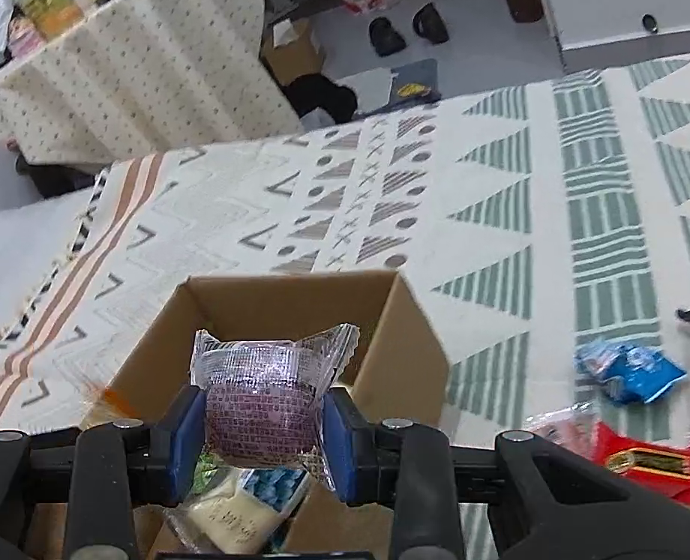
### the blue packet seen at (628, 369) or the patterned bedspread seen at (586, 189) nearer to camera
blue packet

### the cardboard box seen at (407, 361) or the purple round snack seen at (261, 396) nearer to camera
purple round snack

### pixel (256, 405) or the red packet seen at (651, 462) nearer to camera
pixel (256, 405)

